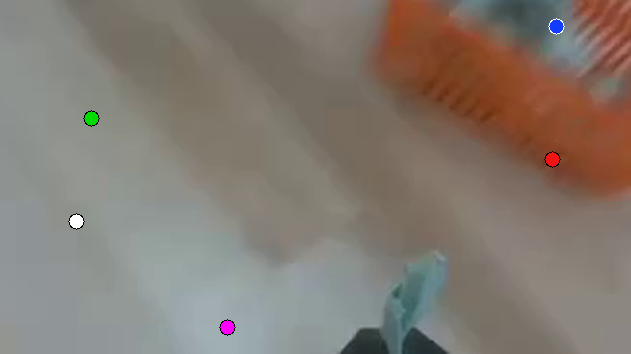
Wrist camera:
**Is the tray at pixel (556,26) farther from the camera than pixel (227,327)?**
yes

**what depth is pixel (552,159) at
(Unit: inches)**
Close to 11.3 in.

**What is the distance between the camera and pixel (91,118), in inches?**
Roughly 9.5 in from the viewpoint.

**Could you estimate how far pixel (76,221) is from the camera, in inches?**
Roughly 8.7 in.

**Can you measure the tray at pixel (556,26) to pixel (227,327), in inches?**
Straight line: 8.0 in.

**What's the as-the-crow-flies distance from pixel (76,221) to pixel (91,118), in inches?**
The distance is about 1.7 in.

